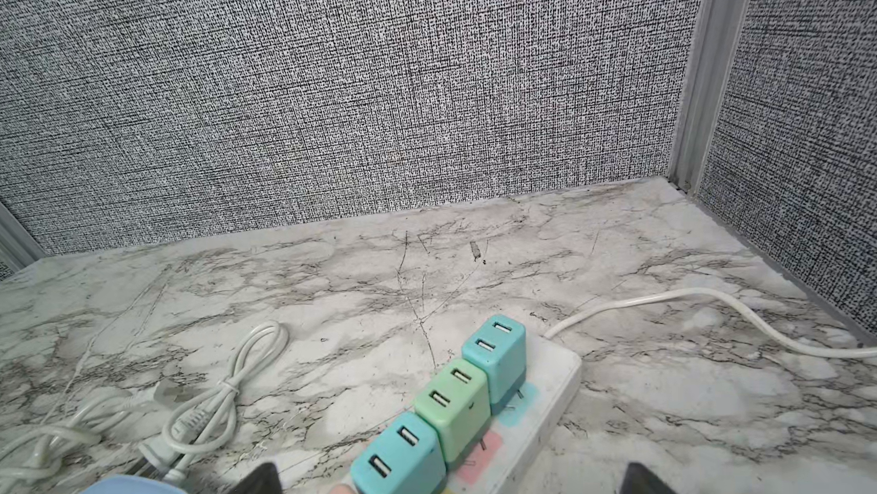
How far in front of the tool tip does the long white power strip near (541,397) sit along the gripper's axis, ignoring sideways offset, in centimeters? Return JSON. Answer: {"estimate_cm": 11.6}
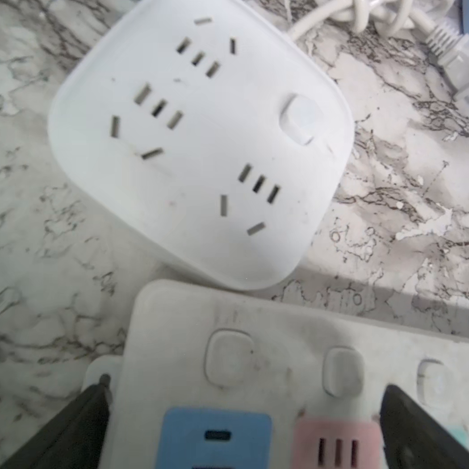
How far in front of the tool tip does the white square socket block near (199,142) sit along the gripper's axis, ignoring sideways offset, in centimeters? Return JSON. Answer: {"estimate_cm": 4.1}
